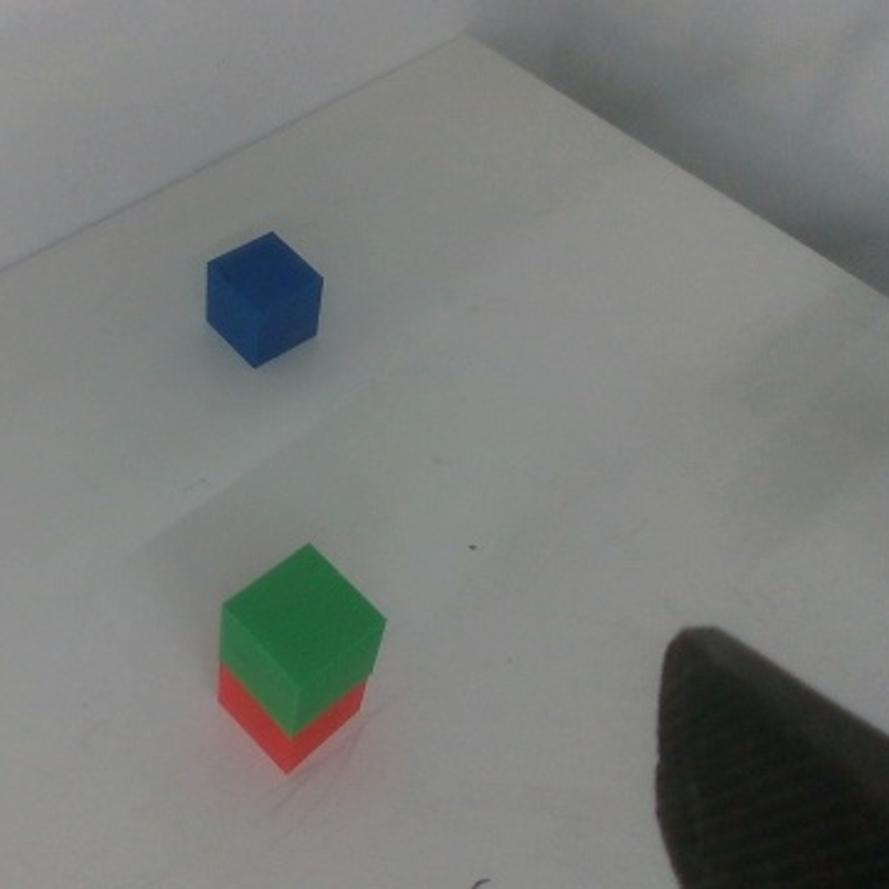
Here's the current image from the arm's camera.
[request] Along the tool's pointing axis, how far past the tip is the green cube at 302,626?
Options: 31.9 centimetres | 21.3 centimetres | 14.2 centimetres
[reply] 31.9 centimetres
